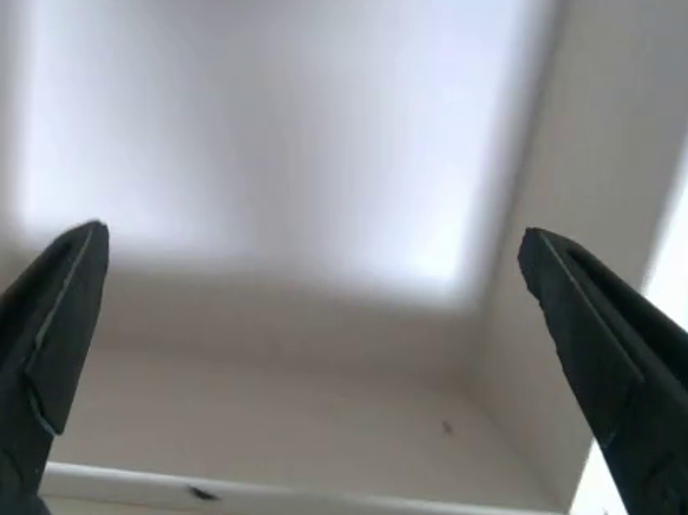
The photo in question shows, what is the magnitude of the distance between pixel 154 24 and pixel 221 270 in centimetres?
16.4

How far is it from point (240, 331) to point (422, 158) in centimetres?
17.3

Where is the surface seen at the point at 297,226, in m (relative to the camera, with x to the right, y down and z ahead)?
(-0.033, -0.021, 0.372)

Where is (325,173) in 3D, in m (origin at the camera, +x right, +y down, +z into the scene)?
(-0.013, -0.057, 0.367)

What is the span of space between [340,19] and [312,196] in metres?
0.11

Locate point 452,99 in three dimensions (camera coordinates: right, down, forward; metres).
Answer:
(0.069, -0.102, 0.362)

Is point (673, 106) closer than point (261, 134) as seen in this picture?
Yes

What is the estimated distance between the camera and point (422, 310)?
39.3cm

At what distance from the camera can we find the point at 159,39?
1.088 ft

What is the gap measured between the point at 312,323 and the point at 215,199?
0.11m

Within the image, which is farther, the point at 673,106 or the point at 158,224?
the point at 158,224

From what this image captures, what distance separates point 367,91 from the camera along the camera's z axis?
1.167ft

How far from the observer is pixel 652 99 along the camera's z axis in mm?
264

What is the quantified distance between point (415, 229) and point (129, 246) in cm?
19.5

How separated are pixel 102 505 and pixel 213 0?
0.947 feet

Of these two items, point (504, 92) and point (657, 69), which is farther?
point (504, 92)

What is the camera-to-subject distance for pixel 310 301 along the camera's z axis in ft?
1.26

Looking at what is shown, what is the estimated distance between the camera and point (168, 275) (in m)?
0.37

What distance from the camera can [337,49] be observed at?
13.59 inches

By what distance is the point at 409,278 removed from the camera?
0.39m

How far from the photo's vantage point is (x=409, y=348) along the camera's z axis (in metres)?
0.40
